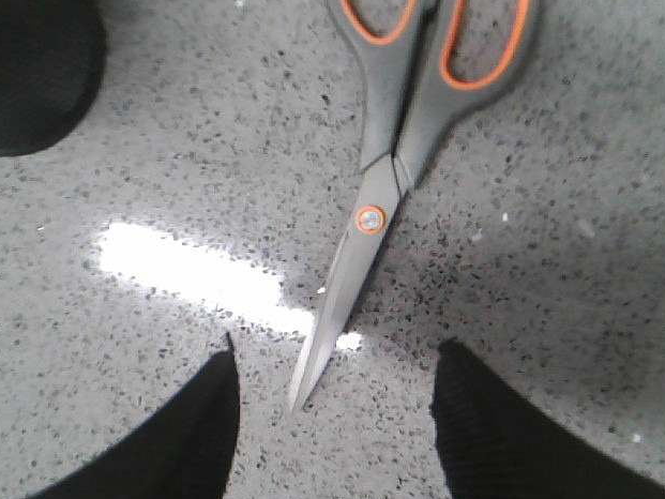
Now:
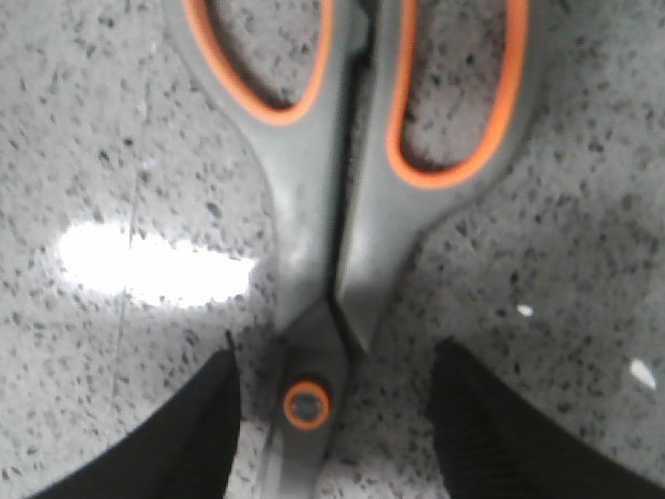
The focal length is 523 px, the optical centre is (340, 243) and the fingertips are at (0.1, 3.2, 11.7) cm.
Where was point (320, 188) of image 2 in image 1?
[396, 83]
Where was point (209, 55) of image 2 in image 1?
[343, 2]
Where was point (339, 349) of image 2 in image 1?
[394, 188]
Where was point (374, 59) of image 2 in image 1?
[438, 13]
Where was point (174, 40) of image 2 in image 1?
out of view
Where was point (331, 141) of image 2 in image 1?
[405, 59]
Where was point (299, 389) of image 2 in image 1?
[365, 209]
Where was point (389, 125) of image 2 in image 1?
[442, 51]
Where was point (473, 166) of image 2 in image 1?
[490, 79]
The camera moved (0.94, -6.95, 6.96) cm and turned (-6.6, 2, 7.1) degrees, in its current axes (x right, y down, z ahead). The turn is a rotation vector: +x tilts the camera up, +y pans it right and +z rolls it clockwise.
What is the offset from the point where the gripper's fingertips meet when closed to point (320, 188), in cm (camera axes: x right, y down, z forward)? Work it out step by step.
Match in image 1: (396, 83)
Lens distortion: small
Without the rotation = (396, 83) rotated by (6.6, -2, -7.1) degrees = (355, 10)
Parallax in y = 10 - 188 = -178 px
Pixels from centre = 10 - 243 = -233 px
Depth = (focal length · move down - pixels from centre · move ahead) / parallax = (523 · (-6.95) - (-233) · 6.96) / (-178) = (-3634.85 - (-1621.68)) / (-178) = -2013.17 / (-178) = 11.3 cm
Right of the camera = (x - centre x) · depth / focal length = (320 - 340) · 11.3 / 523 = -0.4 cm
Down from the camera = (y - centre y) · depth / focal length = (188 - 243) · 11.3 / 523 = -1.2 cm
Offset = (right, down, depth) - fingertips = (-0.4, -1.2, 11.3) - (0.1, 3.2, 11.7) = (-0.5, -4.4, -0.4) cm
Between the fingers? no
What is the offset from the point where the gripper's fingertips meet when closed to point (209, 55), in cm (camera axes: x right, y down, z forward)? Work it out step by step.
Match in image 1: (343, 2)
Lens distortion: small
Without the rotation = (343, 2) rotated by (6.6, -2, -7.1) degrees = (289, -73)
Parallax in y = -73 - 55 = -128 px
Pixels from centre = -73 - 243 = -316 px
Depth = (focal length · move down - pixels from centre · move ahead) / parallax = (523 · (-6.95) - (-316) · 6.96) / (-128) = (-3634.85 - (-2199.36)) / (-128) = -1435.49 / (-128) = 11.2 cm
Right of the camera = (x - centre x) · depth / focal length = (209 - 340) · 11.2 / 523 = -2.8 cm
Down from the camera = (y - centre y) · depth / focal length = (55 - 243) · 11.2 / 523 = -4.0 cm
Offset = (right, down, depth) - fingertips = (-2.8, -4.0, 11.2) - (0.1, 3.2, 11.7) = (-2.9, -7.2, -0.5) cm
Between the fingers? no
